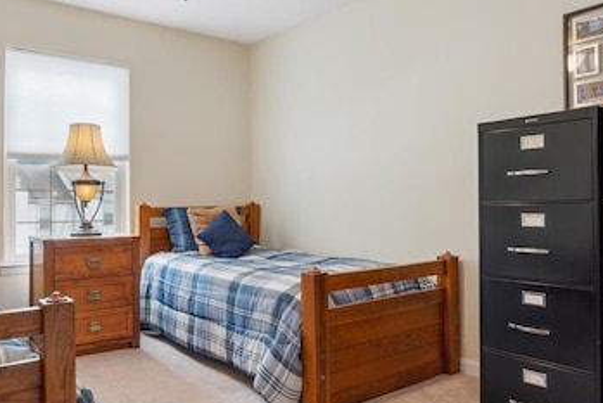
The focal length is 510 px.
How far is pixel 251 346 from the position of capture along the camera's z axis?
2658 millimetres

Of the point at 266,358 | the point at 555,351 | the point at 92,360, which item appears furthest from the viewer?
the point at 92,360

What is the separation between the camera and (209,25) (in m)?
4.17

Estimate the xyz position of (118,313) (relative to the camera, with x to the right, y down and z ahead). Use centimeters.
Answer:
(-123, 75, 335)

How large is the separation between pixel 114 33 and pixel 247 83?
1276mm

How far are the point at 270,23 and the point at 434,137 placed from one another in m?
1.78

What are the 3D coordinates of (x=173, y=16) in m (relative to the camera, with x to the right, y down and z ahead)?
(-1.00, -1.44, 3.94)

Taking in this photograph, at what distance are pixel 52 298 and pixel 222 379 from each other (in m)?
1.48

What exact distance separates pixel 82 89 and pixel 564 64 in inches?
126

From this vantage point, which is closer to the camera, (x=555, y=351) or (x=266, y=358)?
(x=555, y=351)

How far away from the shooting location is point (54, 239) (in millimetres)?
3115

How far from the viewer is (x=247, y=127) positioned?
15.5 feet

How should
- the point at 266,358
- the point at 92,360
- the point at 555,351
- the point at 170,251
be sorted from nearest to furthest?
the point at 555,351 → the point at 266,358 → the point at 92,360 → the point at 170,251

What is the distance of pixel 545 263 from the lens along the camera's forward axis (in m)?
2.06

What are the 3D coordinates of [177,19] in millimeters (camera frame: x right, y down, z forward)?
(-997, -1441, 4027)

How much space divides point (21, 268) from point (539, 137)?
3.26 m

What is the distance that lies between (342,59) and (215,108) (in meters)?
1.29

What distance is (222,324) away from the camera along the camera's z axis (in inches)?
114

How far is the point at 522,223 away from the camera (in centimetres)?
214

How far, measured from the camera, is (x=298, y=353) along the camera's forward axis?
7.71 ft

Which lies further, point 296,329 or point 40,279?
point 40,279

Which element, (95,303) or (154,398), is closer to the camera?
(154,398)

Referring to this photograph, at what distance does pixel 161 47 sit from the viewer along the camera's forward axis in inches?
165
